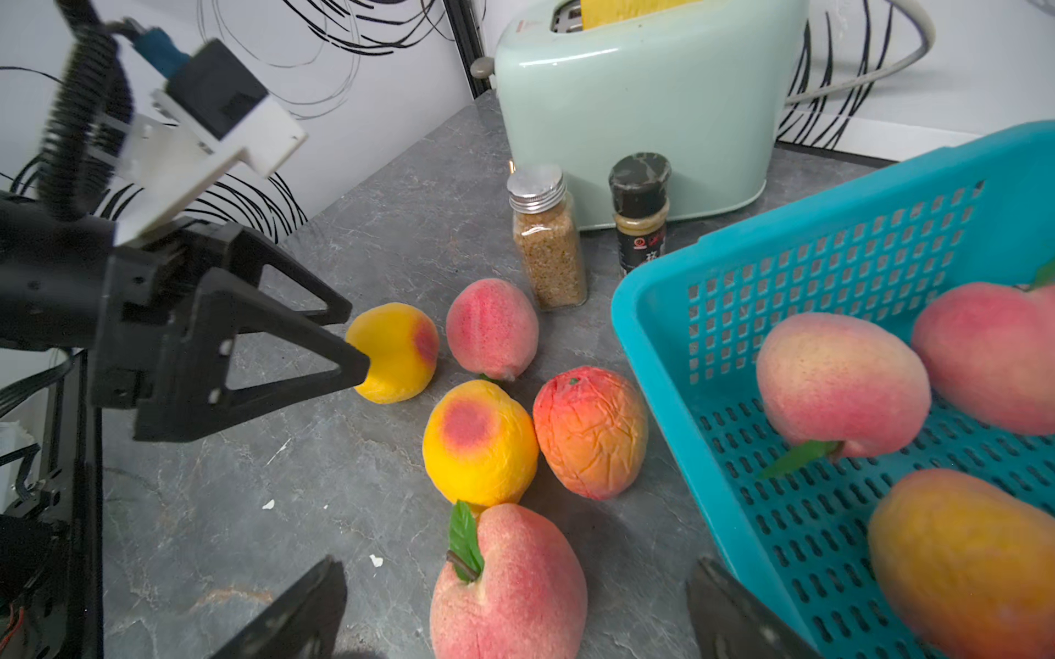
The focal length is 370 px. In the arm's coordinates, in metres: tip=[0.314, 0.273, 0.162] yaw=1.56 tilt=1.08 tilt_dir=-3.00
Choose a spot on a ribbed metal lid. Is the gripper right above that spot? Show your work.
Ribbed metal lid: pixel (536, 182)
Where the gripper would land: (578, 567)
Error right in the picture ≈ -0.004 m
Error up in the picture ≈ 0.218 m
Picture right, in the arm's axes = (cos(yaw), sin(yaw)) = (cos(1.56), sin(1.56)) = (0.011, 1.000)
Picture up, in the arm's axes = (-sin(yaw), cos(yaw)) = (-1.000, 0.011)
Move = error right · picture right + error up · picture up = -0.004 · (0.011, 1.000) + 0.218 · (-1.000, 0.011) = (-0.218, -0.002) m
Target = tip + move = (0.314, 0.273) + (-0.218, -0.002) = (0.096, 0.271) m
Length of the move = √((-0.218)² + (-0.002)²) = 0.218 m
Lined up (within 0.02 m)? 0.218 ≥ 0.02, so no
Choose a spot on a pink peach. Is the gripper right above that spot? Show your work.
Pink peach: pixel (844, 387)
Where the gripper would land: (578, 567)
Error right in the picture ≈ 0.135 m
Error up in the picture ≈ 0.067 m
Picture right, in the arm's axes = (cos(yaw), sin(yaw)) = (cos(1.56), sin(1.56)) = (0.011, 1.000)
Picture up, in the arm's axes = (-sin(yaw), cos(yaw)) = (-1.000, 0.011)
Move = error right · picture right + error up · picture up = 0.135 · (0.011, 1.000) + 0.067 · (-1.000, 0.011) = (-0.066, 0.136) m
Target = tip + move = (0.314, 0.273) + (-0.066, 0.136) = (0.248, 0.409) m
Length of the move = √((-0.066)² + 0.136²) = 0.151 m
Lined up (within 0.02 m)? 0.151 ≥ 0.02, so no
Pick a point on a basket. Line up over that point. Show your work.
Basket: pixel (947, 221)
Where the gripper would land: (578, 567)
Error right in the picture ≈ 0.226 m
Error up in the picture ≈ 0.157 m
Picture right, in the arm's axes = (cos(yaw), sin(yaw)) = (cos(1.56), sin(1.56)) = (0.011, 1.000)
Picture up, in the arm's axes = (-sin(yaw), cos(yaw)) = (-1.000, 0.011)
Move = error right · picture right + error up · picture up = 0.226 · (0.011, 1.000) + 0.157 · (-1.000, 0.011) = (-0.155, 0.228) m
Target = tip + move = (0.314, 0.273) + (-0.155, 0.228) = (0.159, 0.501) m
Length of the move = √((-0.155)² + 0.228²) = 0.276 m
Lined up before moving (within 0.02 m)? 0.276 ≥ 0.02, so no
